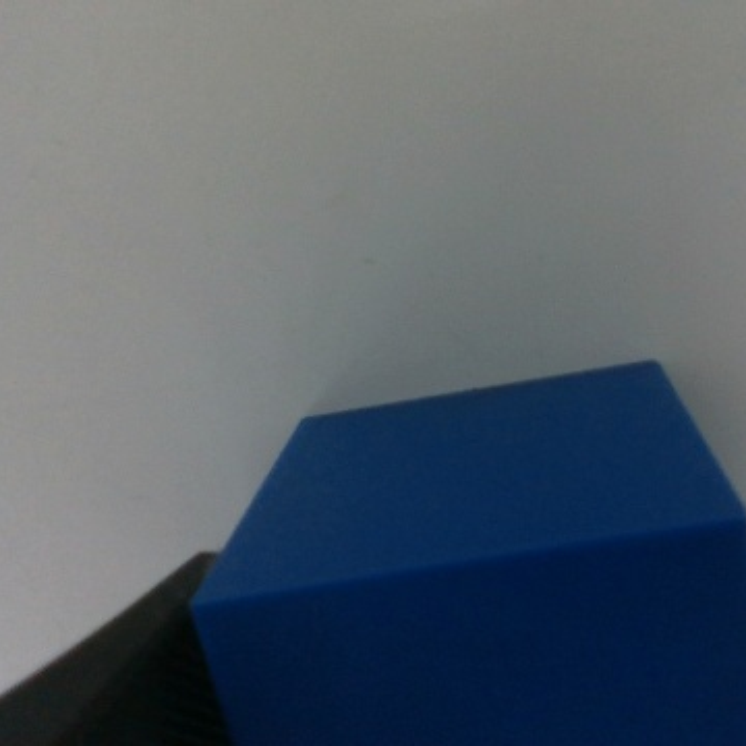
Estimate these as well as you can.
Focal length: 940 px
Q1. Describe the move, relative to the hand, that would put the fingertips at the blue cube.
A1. left 7 millimetres, then up 20 millimetres, then back 23 millimetres

